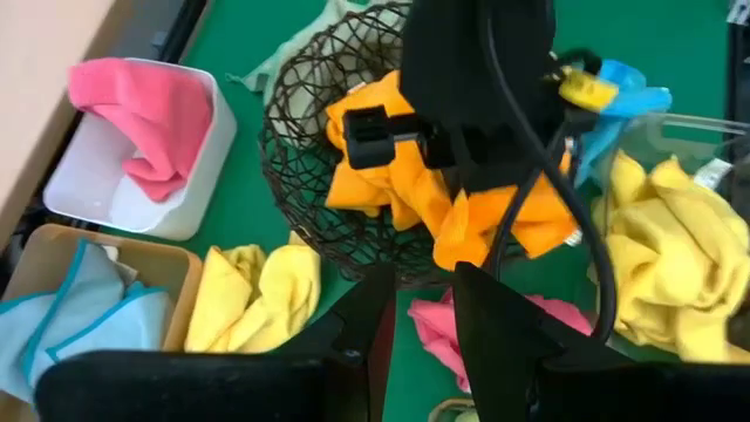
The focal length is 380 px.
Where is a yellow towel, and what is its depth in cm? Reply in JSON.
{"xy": [675, 230], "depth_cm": 34.5}
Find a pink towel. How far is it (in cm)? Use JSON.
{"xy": [144, 95], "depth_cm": 39.6}
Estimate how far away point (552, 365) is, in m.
0.054
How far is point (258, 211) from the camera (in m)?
0.473
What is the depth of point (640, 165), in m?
0.415
